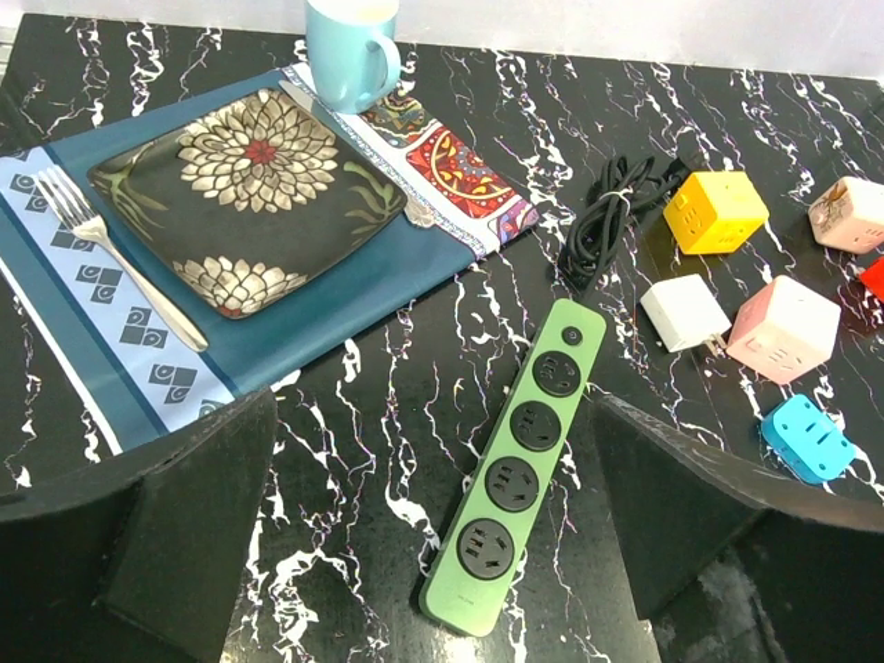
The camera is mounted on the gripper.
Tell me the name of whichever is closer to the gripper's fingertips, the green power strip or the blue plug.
green power strip
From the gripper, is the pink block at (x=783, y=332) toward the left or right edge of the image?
right
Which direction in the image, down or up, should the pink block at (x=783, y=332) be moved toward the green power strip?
down
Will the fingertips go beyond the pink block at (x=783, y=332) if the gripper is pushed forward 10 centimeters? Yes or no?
No
